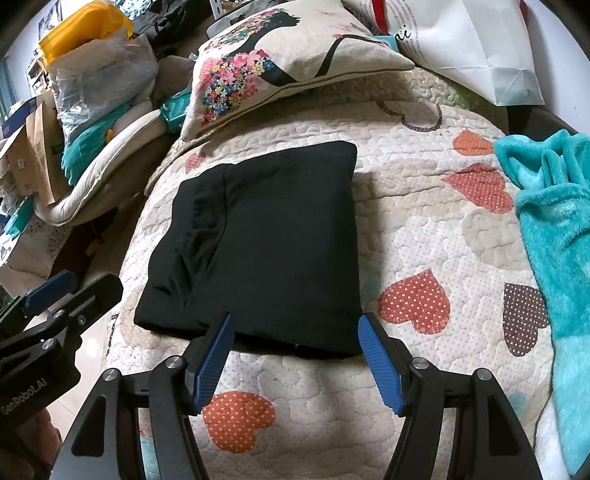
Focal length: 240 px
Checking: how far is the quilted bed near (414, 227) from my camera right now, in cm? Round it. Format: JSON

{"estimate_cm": 21}

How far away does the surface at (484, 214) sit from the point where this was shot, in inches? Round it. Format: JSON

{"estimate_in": 8}

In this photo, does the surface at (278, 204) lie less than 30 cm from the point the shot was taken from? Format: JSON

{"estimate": true}

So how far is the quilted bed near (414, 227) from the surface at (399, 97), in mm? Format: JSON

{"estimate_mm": 304}

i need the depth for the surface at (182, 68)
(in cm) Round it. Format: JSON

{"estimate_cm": 56}

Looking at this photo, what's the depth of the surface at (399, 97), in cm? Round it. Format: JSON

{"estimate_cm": 35}

